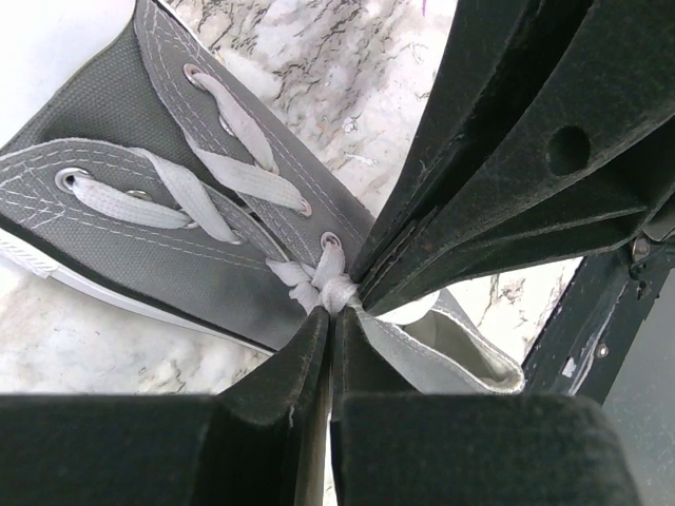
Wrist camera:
Name the horizontal direction in the image that the top metal eyelet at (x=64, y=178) should be moved to align with the gripper.
right

As seen from the wrist camera, should the shoe be pushed left or right so that it lines up with the gripper?
right

